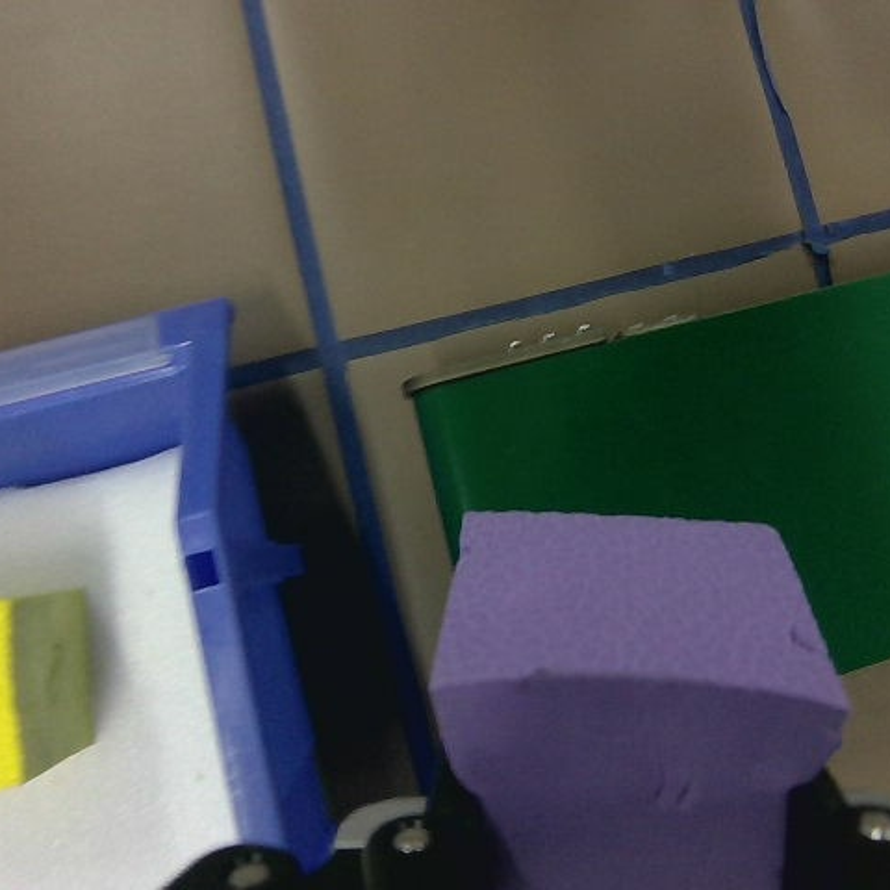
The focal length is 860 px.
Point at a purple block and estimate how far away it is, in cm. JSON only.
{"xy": [629, 677], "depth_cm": 12.1}
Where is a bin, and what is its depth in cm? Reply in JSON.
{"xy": [230, 612], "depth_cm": 24.3}
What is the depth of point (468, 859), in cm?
11.0
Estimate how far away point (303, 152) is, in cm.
40.2
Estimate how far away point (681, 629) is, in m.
0.132
